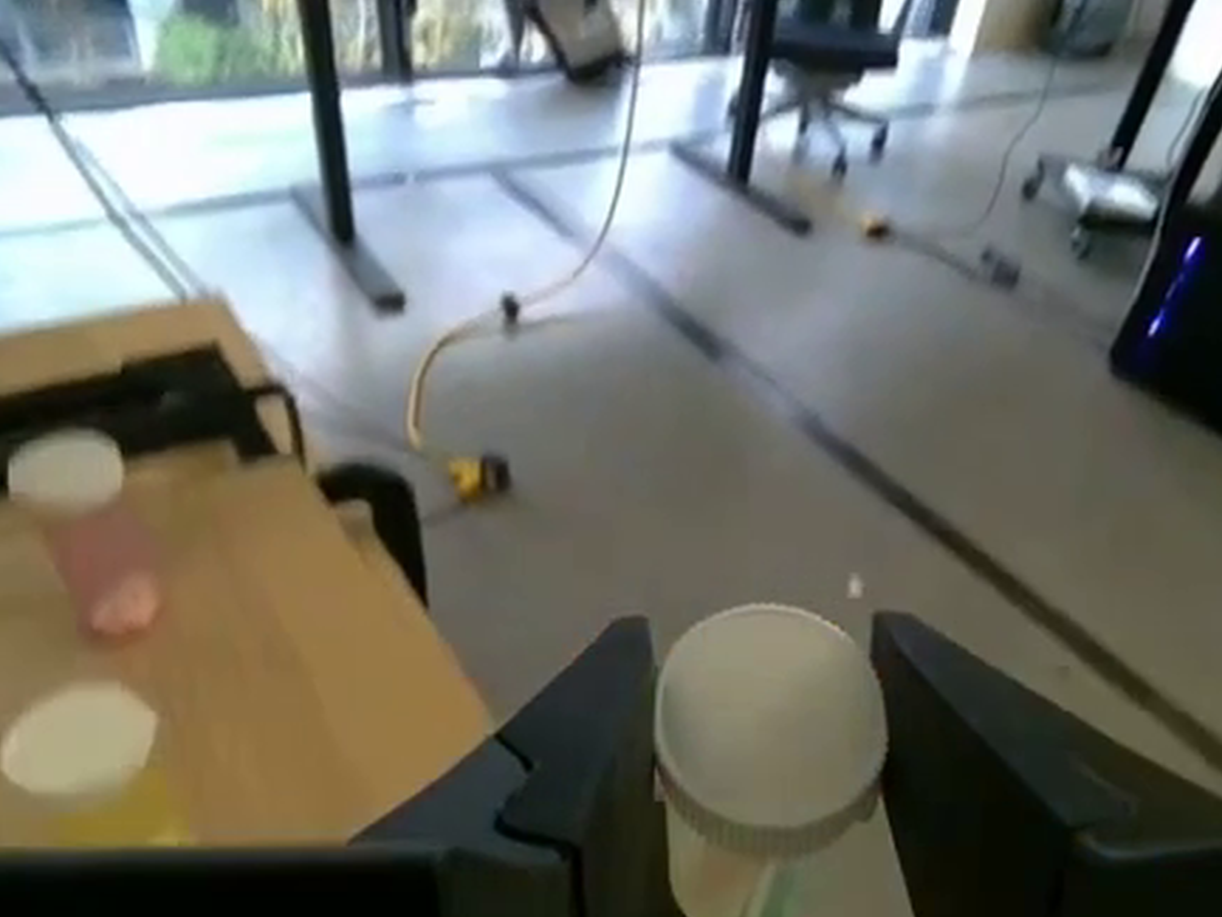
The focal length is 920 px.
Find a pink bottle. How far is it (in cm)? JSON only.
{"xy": [63, 478], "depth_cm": 24.0}
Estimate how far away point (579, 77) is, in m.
3.713
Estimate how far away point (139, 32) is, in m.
2.979
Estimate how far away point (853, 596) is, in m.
1.722
